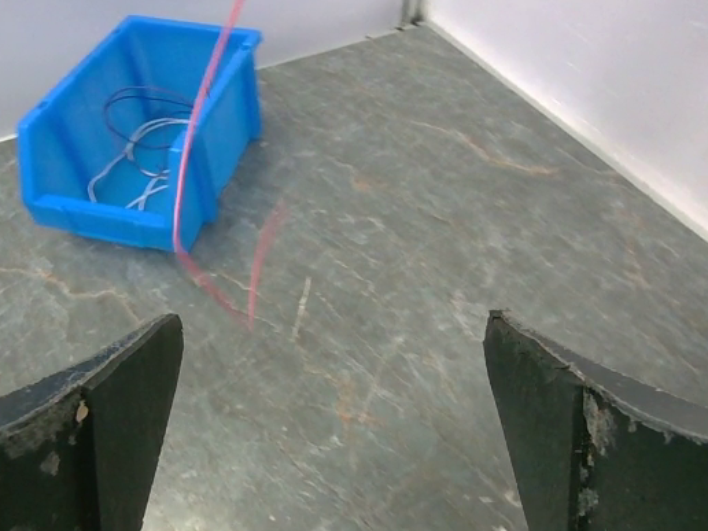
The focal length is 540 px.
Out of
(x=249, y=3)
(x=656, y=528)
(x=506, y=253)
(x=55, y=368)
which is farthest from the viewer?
(x=249, y=3)

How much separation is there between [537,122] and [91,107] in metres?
0.500

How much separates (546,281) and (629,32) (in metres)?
0.291

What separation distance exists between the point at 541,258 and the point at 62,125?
464 millimetres

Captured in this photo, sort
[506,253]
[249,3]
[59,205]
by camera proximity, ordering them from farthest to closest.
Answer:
[249,3] > [506,253] > [59,205]

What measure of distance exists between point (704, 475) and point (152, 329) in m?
0.113

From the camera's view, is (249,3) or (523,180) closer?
(523,180)

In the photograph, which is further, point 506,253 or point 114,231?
point 506,253

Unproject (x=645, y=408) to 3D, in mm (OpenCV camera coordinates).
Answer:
(45, 22, 84)

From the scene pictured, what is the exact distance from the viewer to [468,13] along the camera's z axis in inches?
29.85

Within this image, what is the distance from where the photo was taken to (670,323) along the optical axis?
0.473 m

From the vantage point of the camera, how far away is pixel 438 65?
72.8 centimetres

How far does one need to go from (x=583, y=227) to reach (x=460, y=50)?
350mm

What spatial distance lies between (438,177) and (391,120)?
111 mm

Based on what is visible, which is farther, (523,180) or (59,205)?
(523,180)

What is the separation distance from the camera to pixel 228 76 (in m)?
0.496

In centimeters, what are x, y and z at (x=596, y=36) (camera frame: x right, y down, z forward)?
(27.0, -25.5, 60.0)

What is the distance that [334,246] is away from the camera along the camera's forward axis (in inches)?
20.32

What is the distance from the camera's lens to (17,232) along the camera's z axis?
1.688 ft

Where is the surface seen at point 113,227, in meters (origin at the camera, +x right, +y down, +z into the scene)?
(-0.212, -0.034, 0.464)

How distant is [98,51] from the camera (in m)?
0.520

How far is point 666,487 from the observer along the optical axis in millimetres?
70

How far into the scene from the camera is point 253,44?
1.761 feet
